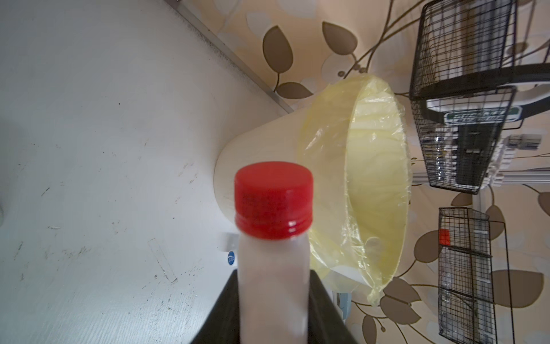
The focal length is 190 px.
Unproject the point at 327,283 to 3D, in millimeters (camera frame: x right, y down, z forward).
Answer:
(81, 158, 289)

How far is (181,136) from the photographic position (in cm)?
35.8

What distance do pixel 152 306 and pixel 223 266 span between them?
13.2cm

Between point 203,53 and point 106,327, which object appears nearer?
point 106,327

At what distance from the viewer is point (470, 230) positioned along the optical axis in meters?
0.643

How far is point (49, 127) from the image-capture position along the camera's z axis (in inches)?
9.67

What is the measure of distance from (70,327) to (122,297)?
0.056 metres

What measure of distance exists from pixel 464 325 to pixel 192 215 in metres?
0.825

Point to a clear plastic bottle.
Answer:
[272,268]

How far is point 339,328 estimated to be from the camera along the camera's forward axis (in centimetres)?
6.1

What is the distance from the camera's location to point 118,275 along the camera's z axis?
28.9 cm

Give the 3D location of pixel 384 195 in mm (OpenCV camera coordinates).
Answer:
(215, 44, 374)

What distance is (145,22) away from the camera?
324 mm

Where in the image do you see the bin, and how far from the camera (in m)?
(258, 140), 0.310 m

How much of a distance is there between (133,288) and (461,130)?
56.1 centimetres

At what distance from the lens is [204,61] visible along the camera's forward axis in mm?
393

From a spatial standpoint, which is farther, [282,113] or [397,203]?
[282,113]

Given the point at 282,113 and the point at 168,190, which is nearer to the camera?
the point at 168,190

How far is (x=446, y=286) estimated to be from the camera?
60.9cm
